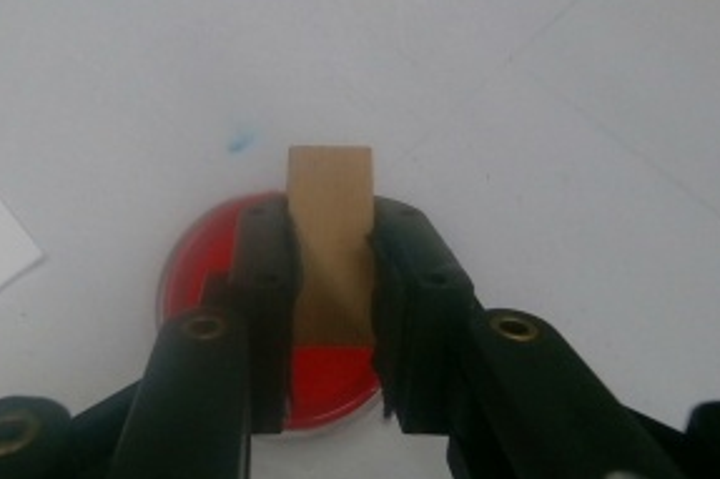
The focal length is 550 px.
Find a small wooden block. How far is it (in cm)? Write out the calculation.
Location: (339, 307)
Opposite edges: (329, 149), (329, 344)
Size in pixels = 344 - 149 = 195 px
Physical size ≈ 3.5 cm
Distance = focal length * physical size / size in pixels = 550 * 3.5 / 195 = 9.9 cm
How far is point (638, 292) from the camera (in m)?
0.196
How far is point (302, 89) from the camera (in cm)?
22.0
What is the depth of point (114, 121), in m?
0.207
